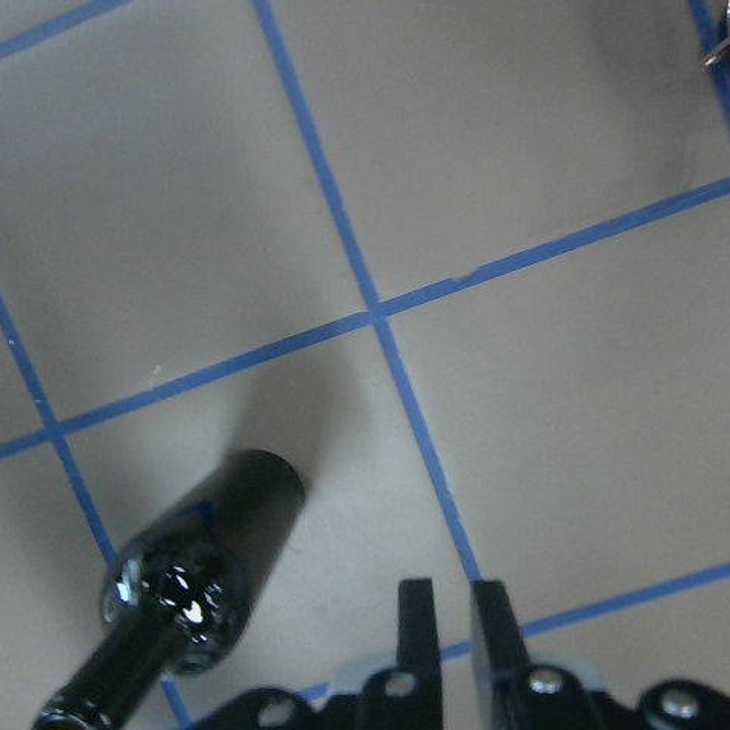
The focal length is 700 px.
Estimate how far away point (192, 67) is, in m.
0.437
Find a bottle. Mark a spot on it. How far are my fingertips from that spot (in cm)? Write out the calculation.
Where the fingertips would meet: at (450, 624), depth ≈ 16.0 cm
Bottle: at (186, 581), depth ≈ 31.6 cm
Ahead = object depth − fingertip depth = 31.6 − 16.0 = 15.6 cm
Right of the fingertips ≈ -10.8 cm
Down from the fingertips ≈ 4.0 cm
Straight-line distance = √(ahead² + right² + down²) = √(15.6² + (-10.8)² + 4.0²) = 19.4 cm
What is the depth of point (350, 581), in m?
0.489
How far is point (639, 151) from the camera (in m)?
0.426
